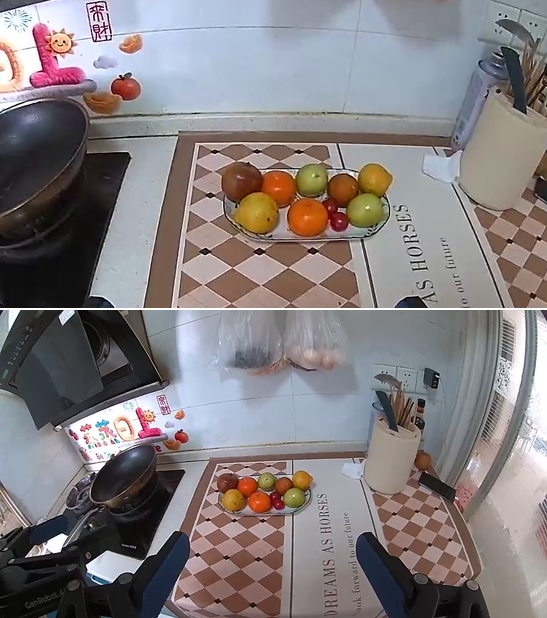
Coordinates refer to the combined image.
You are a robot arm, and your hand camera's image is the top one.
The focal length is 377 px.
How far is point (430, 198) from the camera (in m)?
0.657
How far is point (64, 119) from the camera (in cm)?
60.8
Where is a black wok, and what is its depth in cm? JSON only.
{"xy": [13, 165], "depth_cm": 61.3}
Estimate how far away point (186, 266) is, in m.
0.557
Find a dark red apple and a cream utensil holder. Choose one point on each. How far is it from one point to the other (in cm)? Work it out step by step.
Dark red apple: at (242, 180), depth ≈ 58.4 cm
Cream utensil holder: at (505, 161), depth ≈ 56.3 cm
Difference in the image plane ≈ 46.9 cm
Depth difference = 58.4 − 56.3 = 2.1 cm
Total distance = √(difference in the image plane² + depth difference²) = √(46.9² + 2.1²) = 46.9 cm
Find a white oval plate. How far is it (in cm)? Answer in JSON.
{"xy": [368, 230], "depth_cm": 58.3}
